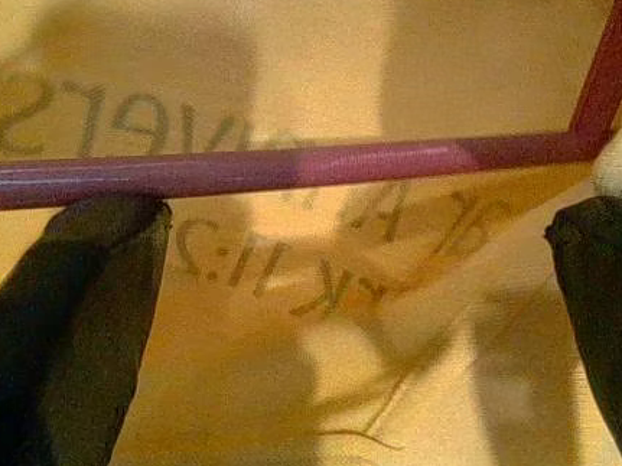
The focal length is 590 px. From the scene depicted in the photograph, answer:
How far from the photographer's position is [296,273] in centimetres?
13.2

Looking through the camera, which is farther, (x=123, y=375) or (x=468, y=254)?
(x=468, y=254)

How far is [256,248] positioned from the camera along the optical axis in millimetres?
128

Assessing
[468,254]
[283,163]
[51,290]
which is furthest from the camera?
[468,254]

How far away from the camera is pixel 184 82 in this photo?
118mm

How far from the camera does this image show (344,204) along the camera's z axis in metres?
0.13

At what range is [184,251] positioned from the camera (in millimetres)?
127

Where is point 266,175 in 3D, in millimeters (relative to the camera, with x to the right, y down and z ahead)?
(-7, -9, 93)

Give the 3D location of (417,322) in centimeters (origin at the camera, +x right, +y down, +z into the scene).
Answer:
(2.4, 2.0, 13.1)

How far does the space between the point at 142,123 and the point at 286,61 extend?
1.29 inches

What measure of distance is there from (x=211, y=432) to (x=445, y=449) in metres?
0.05

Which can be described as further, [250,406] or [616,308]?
[250,406]

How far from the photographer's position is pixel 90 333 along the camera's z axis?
0.07 meters

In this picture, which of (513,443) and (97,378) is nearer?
(97,378)

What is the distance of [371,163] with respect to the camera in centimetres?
9.6

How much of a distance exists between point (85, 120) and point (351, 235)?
0.198ft

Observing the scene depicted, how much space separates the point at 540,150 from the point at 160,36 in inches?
3.00

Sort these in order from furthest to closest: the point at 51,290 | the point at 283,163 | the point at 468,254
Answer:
the point at 468,254 > the point at 283,163 > the point at 51,290

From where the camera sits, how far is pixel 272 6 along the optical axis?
118 millimetres

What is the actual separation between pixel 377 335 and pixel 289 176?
0.05 m

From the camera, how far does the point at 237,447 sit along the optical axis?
0.13m

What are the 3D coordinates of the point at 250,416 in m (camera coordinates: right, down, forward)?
(-0.013, 0.041, 0.133)
